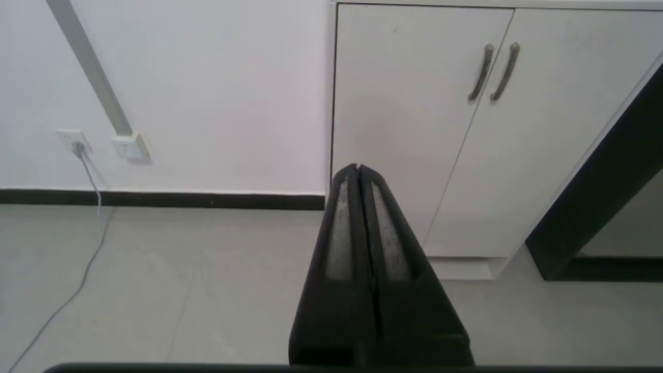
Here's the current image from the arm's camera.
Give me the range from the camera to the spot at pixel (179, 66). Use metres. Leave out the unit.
0.938
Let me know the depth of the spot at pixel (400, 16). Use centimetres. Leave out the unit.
52.9
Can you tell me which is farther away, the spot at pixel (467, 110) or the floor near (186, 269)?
floor near (186, 269)
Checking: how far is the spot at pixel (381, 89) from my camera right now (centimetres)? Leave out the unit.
62.5
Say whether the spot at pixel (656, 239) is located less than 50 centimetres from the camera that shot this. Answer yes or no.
no
